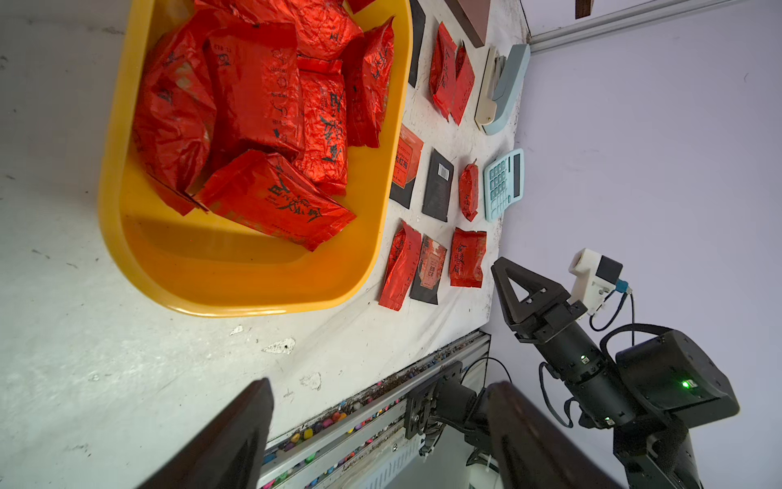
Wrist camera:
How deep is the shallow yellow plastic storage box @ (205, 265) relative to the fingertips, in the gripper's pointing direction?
0.091 m
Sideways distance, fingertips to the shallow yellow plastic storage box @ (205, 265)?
0.117 m to the left
